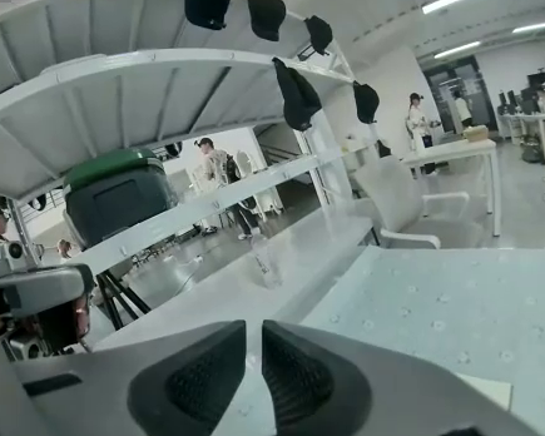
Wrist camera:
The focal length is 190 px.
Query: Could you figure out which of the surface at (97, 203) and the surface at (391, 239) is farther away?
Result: The surface at (391, 239)
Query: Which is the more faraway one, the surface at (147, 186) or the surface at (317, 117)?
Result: The surface at (317, 117)
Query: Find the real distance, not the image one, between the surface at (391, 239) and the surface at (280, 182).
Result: Approx. 24.3 in
